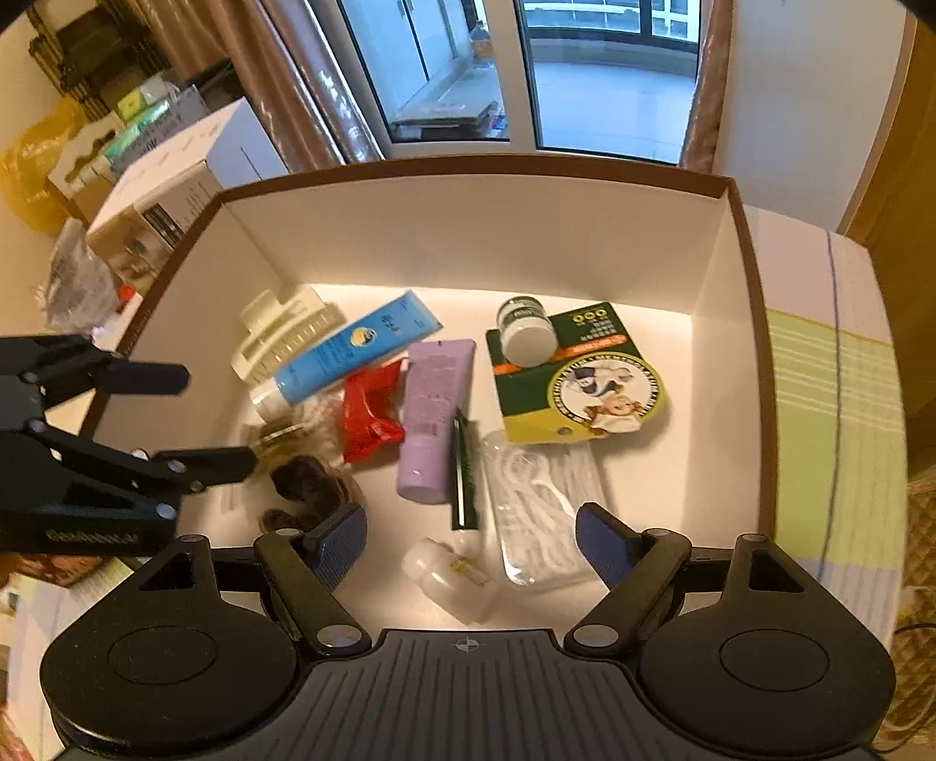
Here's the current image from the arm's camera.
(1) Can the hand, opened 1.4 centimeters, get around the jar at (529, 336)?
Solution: No
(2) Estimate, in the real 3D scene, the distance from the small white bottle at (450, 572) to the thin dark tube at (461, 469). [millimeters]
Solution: 56 millimeters
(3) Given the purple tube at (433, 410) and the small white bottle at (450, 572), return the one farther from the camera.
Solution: The purple tube
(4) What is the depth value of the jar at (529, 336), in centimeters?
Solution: 24.2 centimeters
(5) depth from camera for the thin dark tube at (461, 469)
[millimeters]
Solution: 236 millimeters
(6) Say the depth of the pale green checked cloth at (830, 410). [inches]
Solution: 8.4 inches
